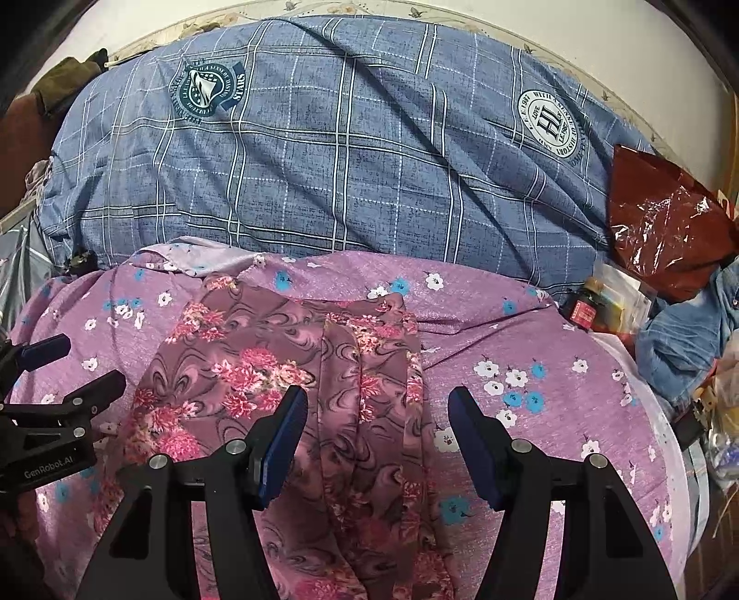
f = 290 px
### How far is it from the purple flowered sheet at (531, 333) over to the spot at pixel (261, 463)? In centimetres, please. Leave out the unit.
34.4

### What's the distance to the spot at pixel (531, 339) from the camera position? In centimetres, please. Leave out the unit.
31.1

### Depth of the spot at pixel (608, 322) from the viewer? In centimetres, please. Leave out the unit.
35.0

### Locate the floral garment and estimate the distance from the camera (centimetres).
(296, 369), 18.3 cm

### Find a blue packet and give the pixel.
No blue packet in view.

